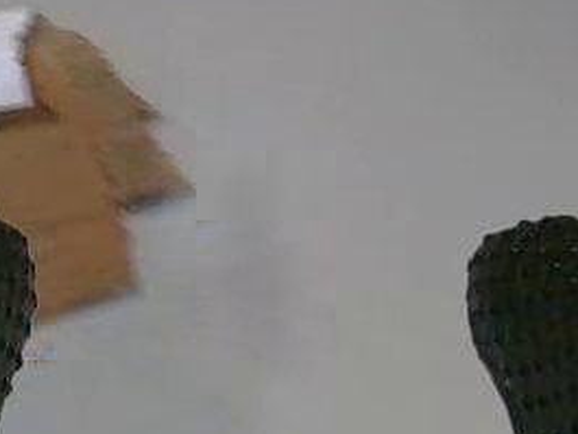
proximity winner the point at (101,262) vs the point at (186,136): the point at (101,262)
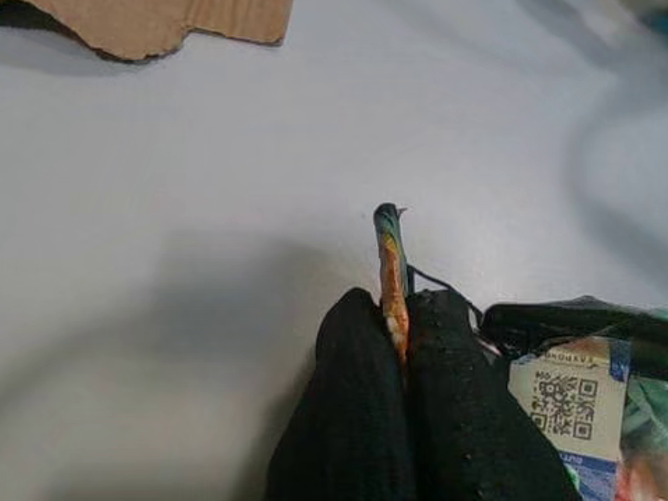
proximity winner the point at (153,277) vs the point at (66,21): the point at (153,277)
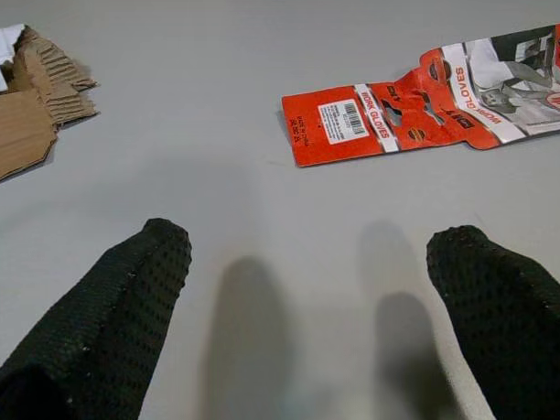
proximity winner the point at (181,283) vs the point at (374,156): the point at (181,283)
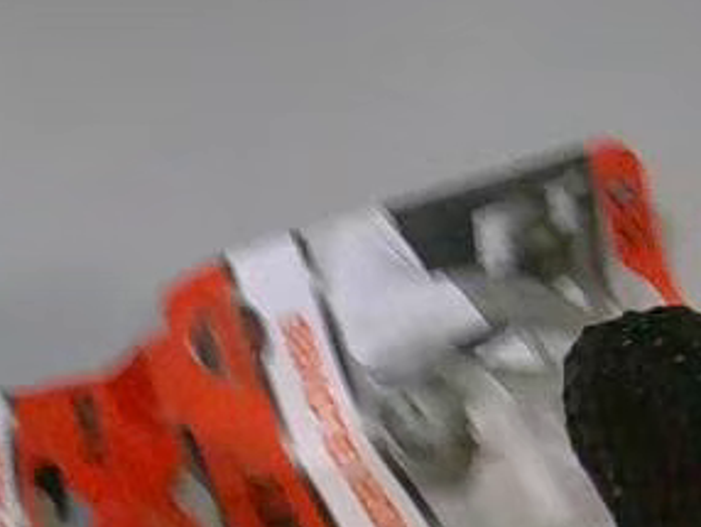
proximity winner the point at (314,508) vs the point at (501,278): the point at (314,508)
